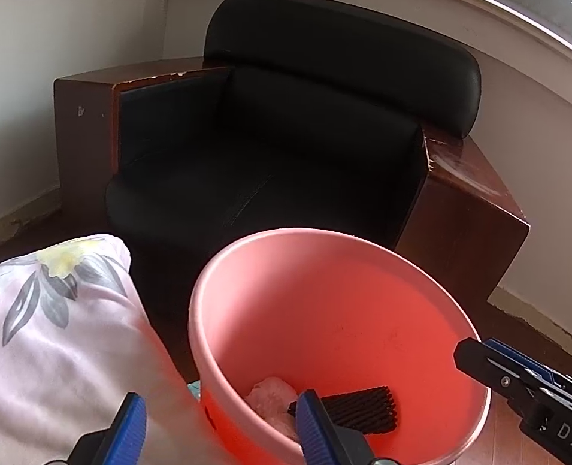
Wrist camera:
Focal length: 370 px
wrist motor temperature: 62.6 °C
### Measure the surface at x=284, y=71 to the point located at x=272, y=392, straight line. (in m) Leave out the unit.
0.899

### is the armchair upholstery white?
No, it's black.

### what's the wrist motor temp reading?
The wrist motor temperature reads 62.6 °C.

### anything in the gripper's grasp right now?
Nothing visibly held.

### How much greater is the camera distance to the surface at x=433, y=262 than to the pink plastic basin located at x=347, y=272? (in m) Leave out the unit.
0.199

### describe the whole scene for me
A pinkish-red plastic tub sits in the foreground with a dark ridged object and a soft pink lump inside. Behind it is a black armchair with worn brown wooden arms against a plain wall. Pale fabric with a floral print is at the left, and dark gripper parts show along the bottom and right edges.

